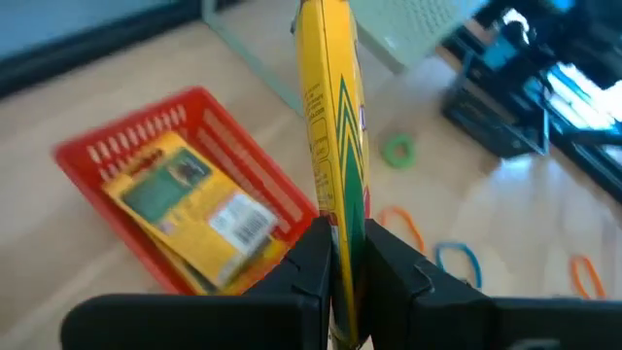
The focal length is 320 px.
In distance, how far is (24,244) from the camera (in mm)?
211

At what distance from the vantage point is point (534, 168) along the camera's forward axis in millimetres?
493

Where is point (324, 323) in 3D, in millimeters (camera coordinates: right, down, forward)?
(2, 29, 63)

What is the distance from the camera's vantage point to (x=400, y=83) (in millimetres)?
455

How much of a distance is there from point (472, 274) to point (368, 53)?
323 mm

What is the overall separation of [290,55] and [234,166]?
7.57 inches

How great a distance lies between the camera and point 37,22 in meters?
0.27

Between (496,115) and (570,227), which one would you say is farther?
(570,227)

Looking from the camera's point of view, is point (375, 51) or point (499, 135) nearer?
point (375, 51)

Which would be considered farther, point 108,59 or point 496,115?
point 496,115

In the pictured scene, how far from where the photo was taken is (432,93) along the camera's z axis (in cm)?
47.3

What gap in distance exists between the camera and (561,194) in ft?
1.62

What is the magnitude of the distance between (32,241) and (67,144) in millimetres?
77

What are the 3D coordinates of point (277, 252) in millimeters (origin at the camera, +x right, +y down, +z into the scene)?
(-29, 59, 250)

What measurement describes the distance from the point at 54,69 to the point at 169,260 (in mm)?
190

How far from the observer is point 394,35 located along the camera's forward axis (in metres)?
0.25

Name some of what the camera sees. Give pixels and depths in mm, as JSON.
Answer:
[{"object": "yellow-and-green crayon box", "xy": [335, 127], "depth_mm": 86}]

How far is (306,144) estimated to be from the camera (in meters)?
0.34
